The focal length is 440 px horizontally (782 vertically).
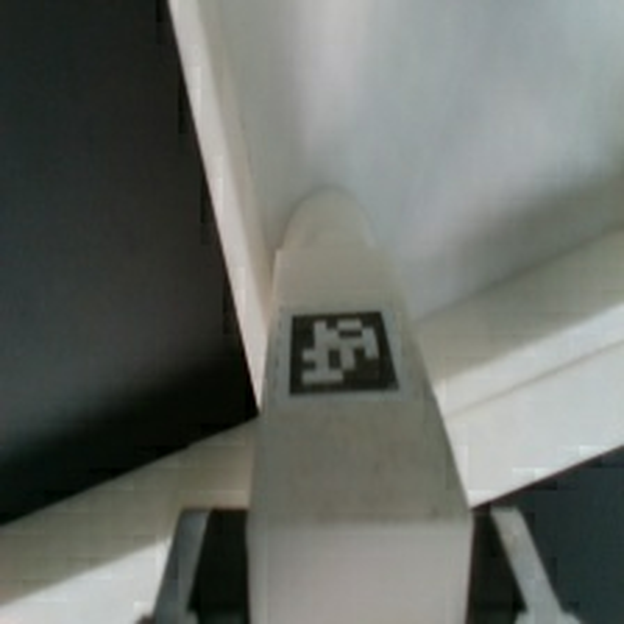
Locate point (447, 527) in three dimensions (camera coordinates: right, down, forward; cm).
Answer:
(1.9, 1.8, 6.3)

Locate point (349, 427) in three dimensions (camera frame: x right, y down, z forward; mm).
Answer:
(6, 11, 73)

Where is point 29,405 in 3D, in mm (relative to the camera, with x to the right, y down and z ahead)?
(-107, 21, 164)

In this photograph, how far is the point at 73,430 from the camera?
0.545 ft

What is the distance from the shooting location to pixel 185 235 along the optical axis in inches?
5.92

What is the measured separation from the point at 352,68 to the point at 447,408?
0.066 metres

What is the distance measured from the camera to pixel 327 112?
0.458ft

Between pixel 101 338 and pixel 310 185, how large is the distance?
0.082 m

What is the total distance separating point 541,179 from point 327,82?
0.241 feet

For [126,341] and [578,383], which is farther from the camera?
[126,341]

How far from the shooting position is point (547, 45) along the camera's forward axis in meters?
0.137

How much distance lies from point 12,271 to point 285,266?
109 mm

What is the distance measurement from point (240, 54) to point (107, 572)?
0.103 m

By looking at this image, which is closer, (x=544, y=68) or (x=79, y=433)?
(x=544, y=68)

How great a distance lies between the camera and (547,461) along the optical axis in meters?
0.138

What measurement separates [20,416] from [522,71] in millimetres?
188

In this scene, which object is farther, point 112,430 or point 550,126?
point 112,430

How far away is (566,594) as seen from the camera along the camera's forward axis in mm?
190

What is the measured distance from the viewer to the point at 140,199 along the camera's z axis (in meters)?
0.147

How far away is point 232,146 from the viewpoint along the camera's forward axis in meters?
0.125

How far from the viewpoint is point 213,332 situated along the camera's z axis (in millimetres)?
159
